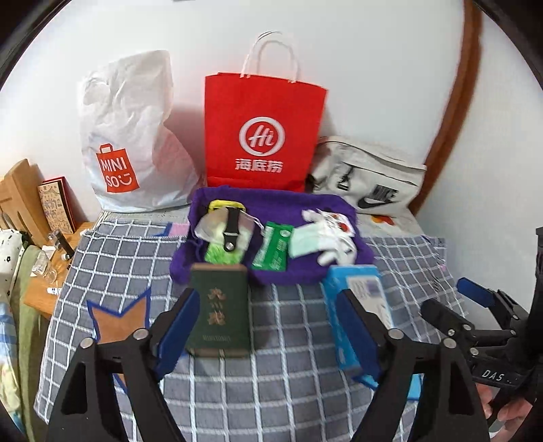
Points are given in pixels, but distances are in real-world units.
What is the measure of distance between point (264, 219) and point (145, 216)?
259 millimetres

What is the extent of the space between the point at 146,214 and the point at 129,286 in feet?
0.573

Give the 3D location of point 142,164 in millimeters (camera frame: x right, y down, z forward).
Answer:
(-214, -122, 293)

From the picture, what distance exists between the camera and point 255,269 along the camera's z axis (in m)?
0.313

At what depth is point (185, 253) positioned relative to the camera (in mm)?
306

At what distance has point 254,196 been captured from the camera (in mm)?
449

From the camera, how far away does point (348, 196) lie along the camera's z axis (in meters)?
0.472

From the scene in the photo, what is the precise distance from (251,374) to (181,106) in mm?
547

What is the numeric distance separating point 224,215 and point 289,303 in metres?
0.184

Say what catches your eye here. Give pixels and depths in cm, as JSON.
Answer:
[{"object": "red paper bag", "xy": [261, 133], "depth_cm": 36.6}, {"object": "purple towel", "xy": [305, 272], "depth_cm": 32.4}, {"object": "grey checked cloth", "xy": [299, 384], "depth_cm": 23.2}, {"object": "green sachet", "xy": [273, 247], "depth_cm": 38.0}, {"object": "yellow case", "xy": [221, 203], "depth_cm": 40.2}, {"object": "white plastic bag", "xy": [127, 136], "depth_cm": 25.2}]

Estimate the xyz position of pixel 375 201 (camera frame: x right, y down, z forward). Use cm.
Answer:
(27.2, -8.8, 47.5)

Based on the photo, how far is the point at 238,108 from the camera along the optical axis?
326mm

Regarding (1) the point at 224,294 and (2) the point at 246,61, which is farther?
(2) the point at 246,61

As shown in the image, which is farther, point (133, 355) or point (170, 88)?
point (170, 88)

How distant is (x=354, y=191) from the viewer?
1.520 feet

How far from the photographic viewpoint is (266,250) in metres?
0.372

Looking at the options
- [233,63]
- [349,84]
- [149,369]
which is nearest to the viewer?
[149,369]

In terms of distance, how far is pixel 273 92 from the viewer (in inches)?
12.11
